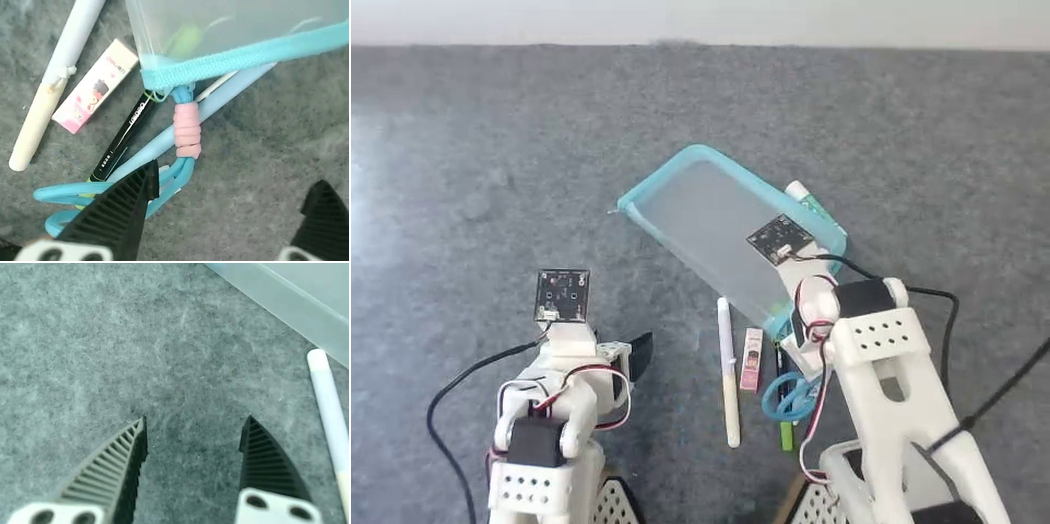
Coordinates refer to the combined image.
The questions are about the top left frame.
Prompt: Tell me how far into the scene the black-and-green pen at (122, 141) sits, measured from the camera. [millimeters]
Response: 154

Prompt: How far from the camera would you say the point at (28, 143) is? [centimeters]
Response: 15.2

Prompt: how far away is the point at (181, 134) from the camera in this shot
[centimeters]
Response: 12.9

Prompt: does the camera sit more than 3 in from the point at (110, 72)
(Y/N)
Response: Y.

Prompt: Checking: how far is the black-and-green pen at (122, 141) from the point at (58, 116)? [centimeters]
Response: 3.9

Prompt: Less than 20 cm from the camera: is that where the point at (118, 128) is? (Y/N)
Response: Y.

